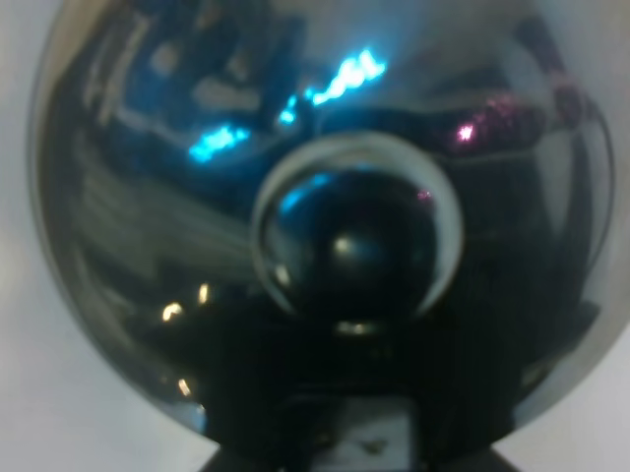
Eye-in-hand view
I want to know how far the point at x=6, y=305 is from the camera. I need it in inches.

Around 8.1 inches.

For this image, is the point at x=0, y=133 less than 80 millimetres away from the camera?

No.

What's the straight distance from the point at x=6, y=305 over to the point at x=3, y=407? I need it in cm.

That's roughly 5.9 centimetres.

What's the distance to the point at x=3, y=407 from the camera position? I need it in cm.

I'd say 24.0 centimetres.

